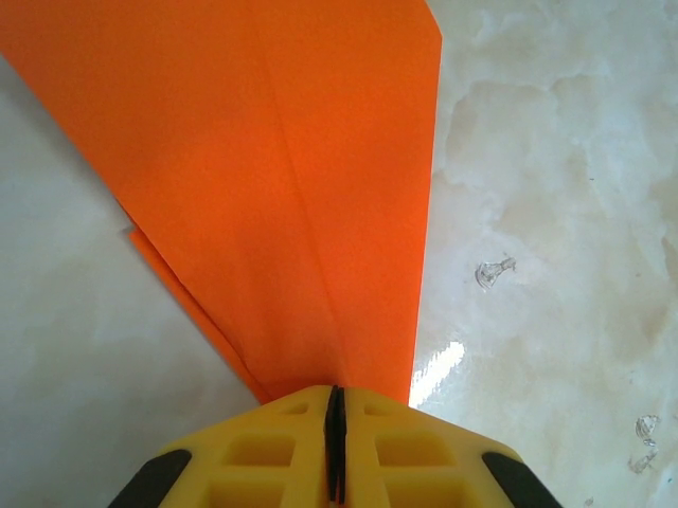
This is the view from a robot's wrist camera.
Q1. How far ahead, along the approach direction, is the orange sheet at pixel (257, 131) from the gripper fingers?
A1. Still 0.029 m.

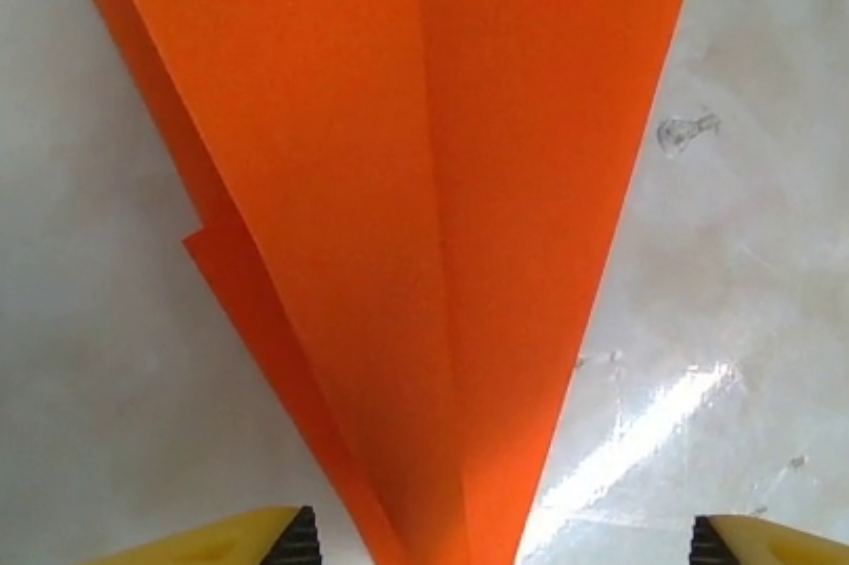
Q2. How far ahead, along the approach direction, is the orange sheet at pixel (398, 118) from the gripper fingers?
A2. Still 0.058 m.

